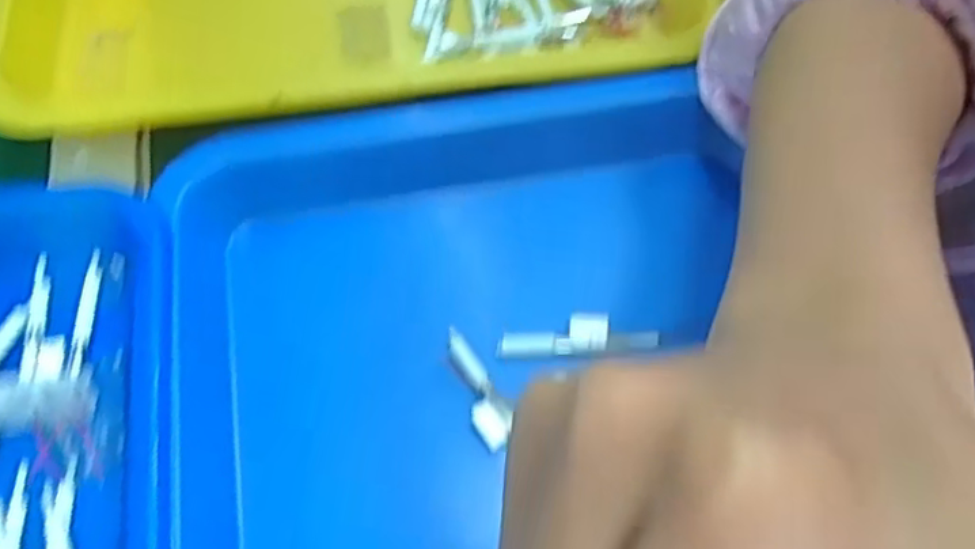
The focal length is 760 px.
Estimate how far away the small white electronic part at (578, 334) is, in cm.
28.5
